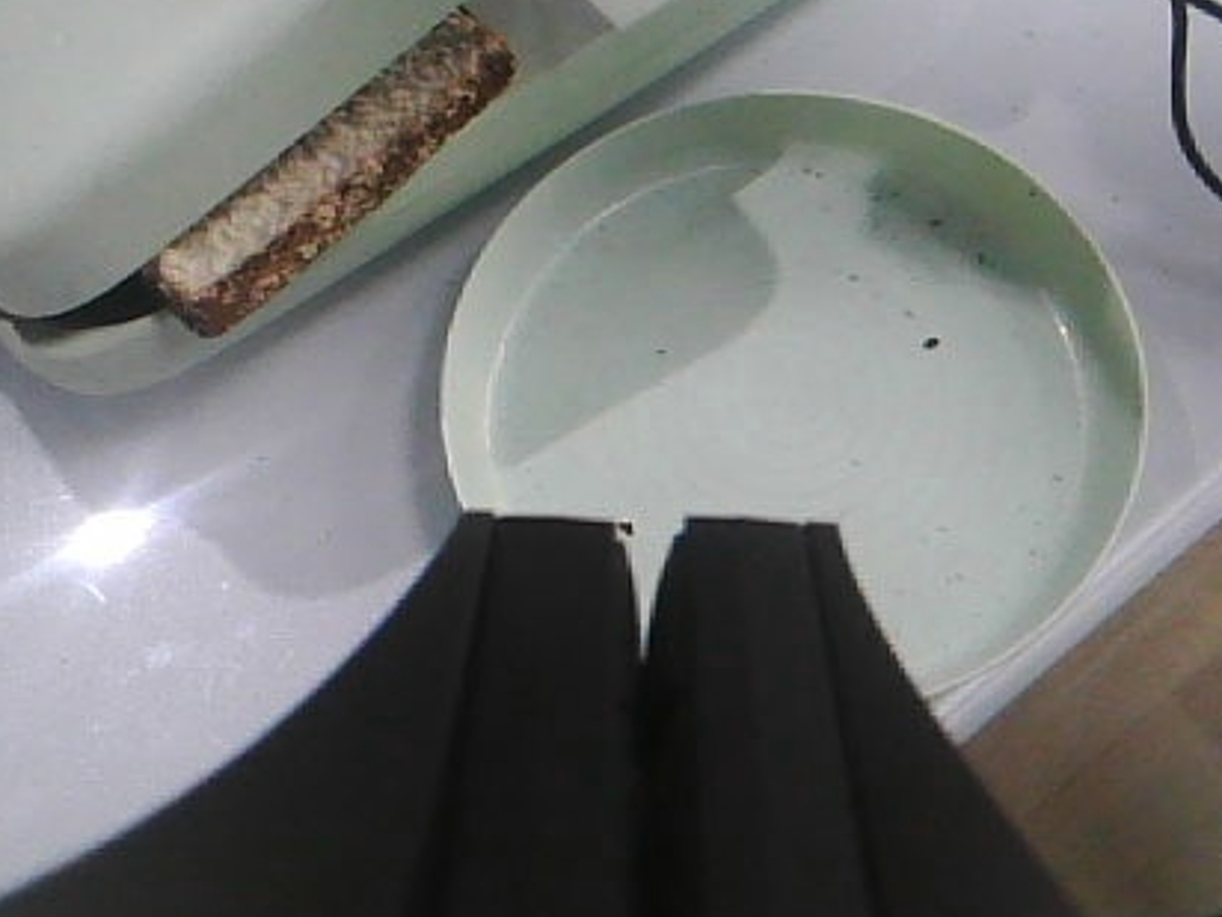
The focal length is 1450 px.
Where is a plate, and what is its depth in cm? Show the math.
Location: (790, 307)
Edge pixels: (487, 248), (1135, 480)
Span in pixels = √((1135 − 487)² + (480 − 248)²) = 688 px
True span ≈ 18.3 cm
Depth = focal length × true span / span in pixels = 1450 × 18.3 / 688 = 38.6 cm
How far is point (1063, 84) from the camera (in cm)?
45.2
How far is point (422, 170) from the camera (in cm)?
38.6
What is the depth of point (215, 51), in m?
0.33
